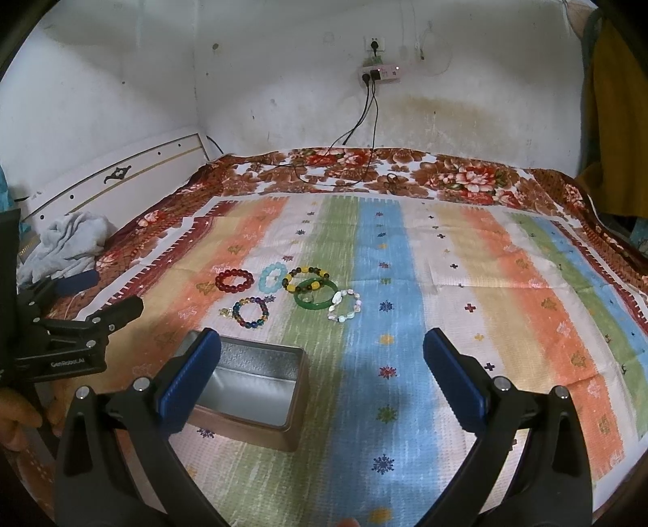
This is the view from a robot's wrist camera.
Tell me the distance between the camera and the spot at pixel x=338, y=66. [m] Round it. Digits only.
0.87
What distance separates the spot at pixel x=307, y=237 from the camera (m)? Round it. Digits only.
0.57
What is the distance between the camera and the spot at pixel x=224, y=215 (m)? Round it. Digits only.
0.73
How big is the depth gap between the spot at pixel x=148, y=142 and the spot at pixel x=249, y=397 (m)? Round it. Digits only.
0.58
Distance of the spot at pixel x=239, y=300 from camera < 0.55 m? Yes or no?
Yes.
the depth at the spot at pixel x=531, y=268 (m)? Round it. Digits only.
0.42
